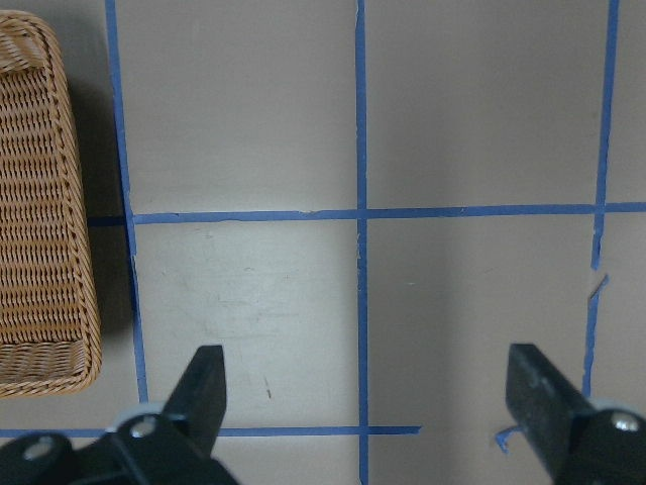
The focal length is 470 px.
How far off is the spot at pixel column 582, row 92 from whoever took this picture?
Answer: 45.8cm
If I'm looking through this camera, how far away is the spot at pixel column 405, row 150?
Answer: 46.3cm
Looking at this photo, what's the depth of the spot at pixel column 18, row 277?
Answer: 46.5cm
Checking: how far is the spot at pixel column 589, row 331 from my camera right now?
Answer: 47.9cm
